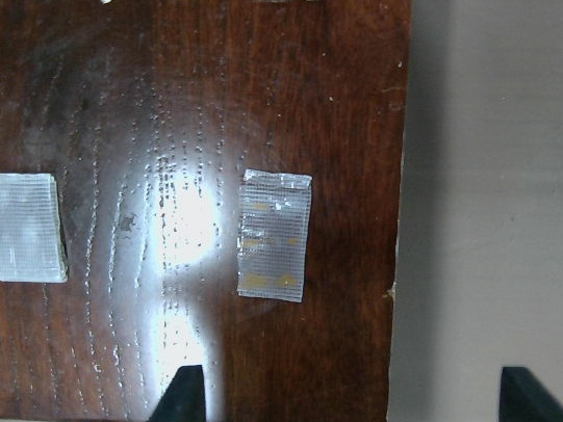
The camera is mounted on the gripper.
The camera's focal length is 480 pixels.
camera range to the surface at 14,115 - 224 millimetres
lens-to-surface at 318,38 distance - 209 millimetres
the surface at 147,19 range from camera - 214 millimetres
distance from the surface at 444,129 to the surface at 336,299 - 243 millimetres
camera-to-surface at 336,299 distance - 225 millimetres
